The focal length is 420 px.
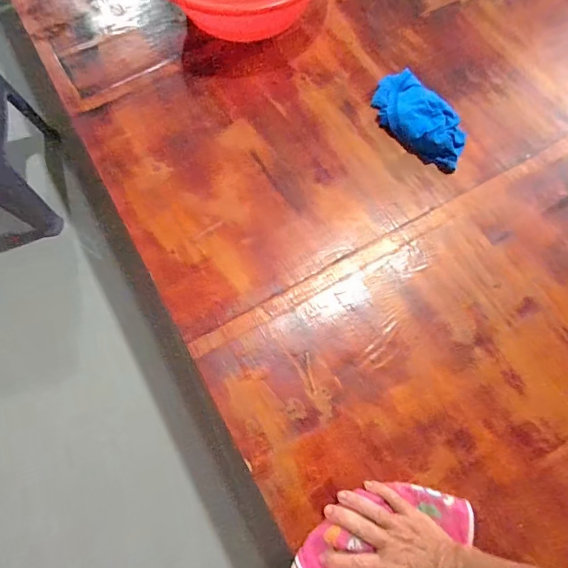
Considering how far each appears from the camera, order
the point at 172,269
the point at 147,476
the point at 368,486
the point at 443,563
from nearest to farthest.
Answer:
the point at 443,563 < the point at 368,486 < the point at 172,269 < the point at 147,476

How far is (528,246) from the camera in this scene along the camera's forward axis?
606 millimetres

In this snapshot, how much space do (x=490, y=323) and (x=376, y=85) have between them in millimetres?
422

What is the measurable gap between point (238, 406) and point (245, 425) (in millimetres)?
26

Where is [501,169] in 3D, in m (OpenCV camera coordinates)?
(0.340, -0.178, 0.653)

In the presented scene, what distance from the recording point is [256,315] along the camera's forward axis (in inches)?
23.25

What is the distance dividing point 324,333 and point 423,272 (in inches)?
6.82

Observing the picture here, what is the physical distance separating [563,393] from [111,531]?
1062 mm

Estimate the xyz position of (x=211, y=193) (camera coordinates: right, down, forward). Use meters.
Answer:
(-0.111, -0.138, 0.641)

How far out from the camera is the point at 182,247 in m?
0.616

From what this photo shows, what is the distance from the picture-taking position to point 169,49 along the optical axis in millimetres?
734

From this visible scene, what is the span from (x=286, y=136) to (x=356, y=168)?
12.3 centimetres

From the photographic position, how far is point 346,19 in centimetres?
73.0

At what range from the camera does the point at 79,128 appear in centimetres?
67.6

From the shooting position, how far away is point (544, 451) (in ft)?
1.761

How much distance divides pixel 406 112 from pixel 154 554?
1111 mm

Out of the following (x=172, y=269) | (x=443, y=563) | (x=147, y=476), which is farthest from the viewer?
(x=147, y=476)

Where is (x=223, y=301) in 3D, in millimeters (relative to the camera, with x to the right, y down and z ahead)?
(-87, 25, 597)

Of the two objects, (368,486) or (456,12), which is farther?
(456,12)

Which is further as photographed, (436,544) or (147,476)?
(147,476)

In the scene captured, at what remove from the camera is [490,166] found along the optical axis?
2.142 feet

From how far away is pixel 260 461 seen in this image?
0.531 metres

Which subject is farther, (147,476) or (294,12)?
(147,476)
